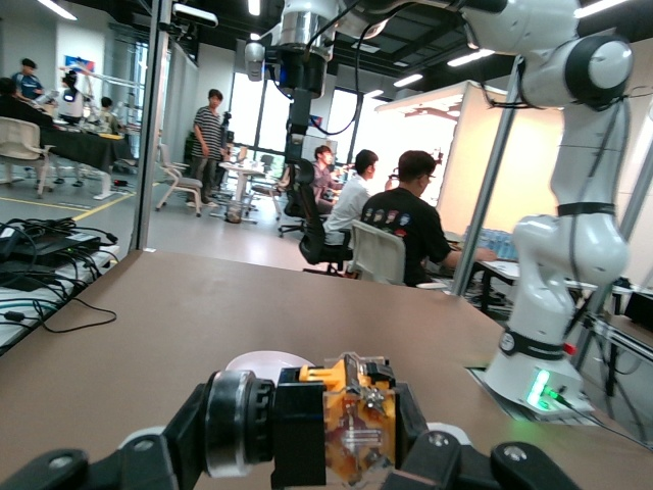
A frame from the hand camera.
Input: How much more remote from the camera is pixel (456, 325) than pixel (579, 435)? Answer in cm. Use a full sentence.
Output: The depth offset of pixel (456, 325) relative to pixel (579, 435) is 49.2 cm.
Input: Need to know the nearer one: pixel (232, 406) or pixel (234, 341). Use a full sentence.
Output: The nearer to the camera, of pixel (232, 406) and pixel (234, 341), is pixel (232, 406).
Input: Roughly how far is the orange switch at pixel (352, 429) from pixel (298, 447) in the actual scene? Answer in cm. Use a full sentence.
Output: Taking depth into account, the orange switch at pixel (352, 429) and pixel (298, 447) are 1.8 cm apart.
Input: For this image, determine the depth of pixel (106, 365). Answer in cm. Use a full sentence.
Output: From where the picture was taken, pixel (106, 365) is about 70.3 cm away.
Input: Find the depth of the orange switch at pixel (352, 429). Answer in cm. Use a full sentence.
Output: The estimated depth of the orange switch at pixel (352, 429) from the camera is 13.0 cm.
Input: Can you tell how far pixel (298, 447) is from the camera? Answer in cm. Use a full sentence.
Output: From the viewpoint of this photo, pixel (298, 447) is 12.7 cm away.
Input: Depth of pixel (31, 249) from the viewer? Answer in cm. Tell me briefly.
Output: Looking through the camera, pixel (31, 249) is about 101.5 cm away.
